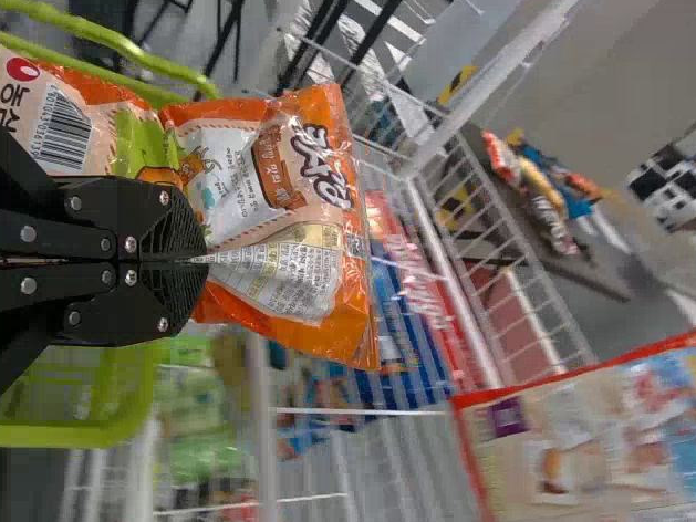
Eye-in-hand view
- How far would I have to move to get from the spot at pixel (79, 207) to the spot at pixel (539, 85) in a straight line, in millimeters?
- 2132 millimeters
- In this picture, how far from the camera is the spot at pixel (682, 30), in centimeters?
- 167.8 centimeters
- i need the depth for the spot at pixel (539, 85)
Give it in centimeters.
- 188.3 centimeters
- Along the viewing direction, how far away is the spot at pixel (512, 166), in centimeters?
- 145.7 centimeters
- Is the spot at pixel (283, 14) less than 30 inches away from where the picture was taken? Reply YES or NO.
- YES
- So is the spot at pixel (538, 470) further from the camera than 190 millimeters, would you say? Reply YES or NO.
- YES
